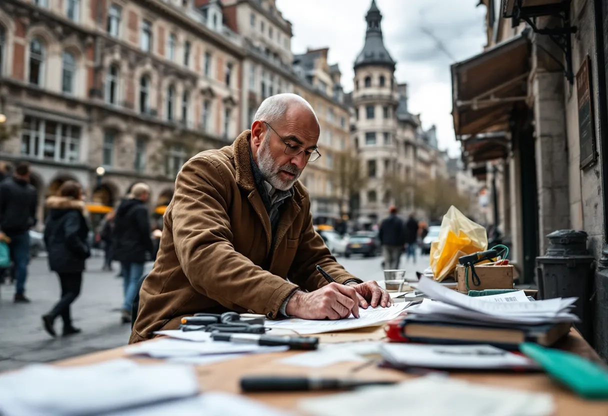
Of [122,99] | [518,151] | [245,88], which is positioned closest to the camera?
[518,151]

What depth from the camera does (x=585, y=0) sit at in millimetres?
4211

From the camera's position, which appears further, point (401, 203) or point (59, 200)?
point (401, 203)

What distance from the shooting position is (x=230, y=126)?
3925cm

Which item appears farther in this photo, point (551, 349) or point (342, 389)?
point (551, 349)

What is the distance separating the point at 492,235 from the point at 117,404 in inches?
727

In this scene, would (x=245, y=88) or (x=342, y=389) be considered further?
(x=245, y=88)

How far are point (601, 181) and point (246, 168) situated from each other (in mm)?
2711

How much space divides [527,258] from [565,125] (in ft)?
13.3

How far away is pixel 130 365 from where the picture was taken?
4.03 feet

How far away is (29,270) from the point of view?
50.6ft

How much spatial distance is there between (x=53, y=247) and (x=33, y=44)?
2311cm

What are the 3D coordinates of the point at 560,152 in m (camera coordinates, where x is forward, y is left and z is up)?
(6.04, -3.00, 0.64)

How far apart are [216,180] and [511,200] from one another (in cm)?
1121

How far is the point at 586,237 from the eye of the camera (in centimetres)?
417

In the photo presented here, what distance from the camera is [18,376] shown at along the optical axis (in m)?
1.08

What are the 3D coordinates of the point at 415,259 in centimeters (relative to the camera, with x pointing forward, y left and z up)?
(2150, -464, -213)

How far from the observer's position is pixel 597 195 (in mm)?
3996

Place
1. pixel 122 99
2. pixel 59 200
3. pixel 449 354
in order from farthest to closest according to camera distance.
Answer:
pixel 122 99
pixel 59 200
pixel 449 354

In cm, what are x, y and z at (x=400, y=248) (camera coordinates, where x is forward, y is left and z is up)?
(1441, -269, -112)

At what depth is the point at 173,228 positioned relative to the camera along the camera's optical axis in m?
2.25

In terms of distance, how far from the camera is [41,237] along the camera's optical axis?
21094 mm

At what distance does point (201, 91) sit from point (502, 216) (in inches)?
987
